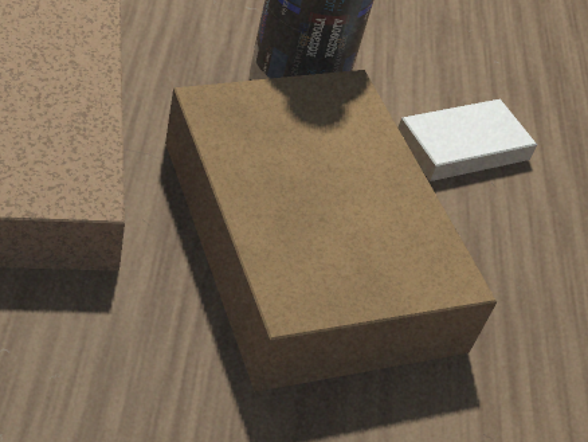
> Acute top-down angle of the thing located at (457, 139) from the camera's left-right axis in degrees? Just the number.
25
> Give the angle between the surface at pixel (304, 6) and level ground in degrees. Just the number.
90
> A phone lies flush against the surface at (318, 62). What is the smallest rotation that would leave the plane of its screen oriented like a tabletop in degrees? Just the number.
90
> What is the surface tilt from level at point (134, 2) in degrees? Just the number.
0
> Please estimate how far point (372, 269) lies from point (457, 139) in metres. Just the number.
0.14
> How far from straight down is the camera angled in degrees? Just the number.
43
